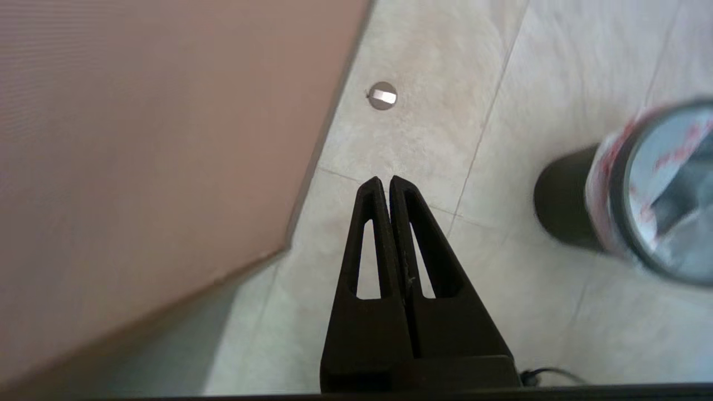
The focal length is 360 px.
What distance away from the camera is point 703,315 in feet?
2.424

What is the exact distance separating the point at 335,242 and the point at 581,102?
600 millimetres

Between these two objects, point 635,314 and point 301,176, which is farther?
point 635,314

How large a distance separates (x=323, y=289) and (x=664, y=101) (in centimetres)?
83.1

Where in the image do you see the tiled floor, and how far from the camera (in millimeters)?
[423,140], 747 millimeters

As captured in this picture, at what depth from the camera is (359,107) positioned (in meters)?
0.744

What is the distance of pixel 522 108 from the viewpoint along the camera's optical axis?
756 millimetres

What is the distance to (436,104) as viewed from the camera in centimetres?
75.1

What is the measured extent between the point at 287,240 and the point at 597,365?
0.684 metres

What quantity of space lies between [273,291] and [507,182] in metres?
0.529

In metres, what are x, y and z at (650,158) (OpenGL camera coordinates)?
(0.416, 0.066, -0.504)

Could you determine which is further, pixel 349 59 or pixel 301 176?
pixel 349 59

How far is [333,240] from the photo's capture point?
0.739 metres

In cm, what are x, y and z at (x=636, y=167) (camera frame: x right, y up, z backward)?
(39.7, 5.3, -50.5)

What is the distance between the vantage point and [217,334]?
28.31 inches

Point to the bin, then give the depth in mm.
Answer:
[562, 209], 631 mm

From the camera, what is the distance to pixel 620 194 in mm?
462

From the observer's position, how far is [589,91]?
76.8 centimetres
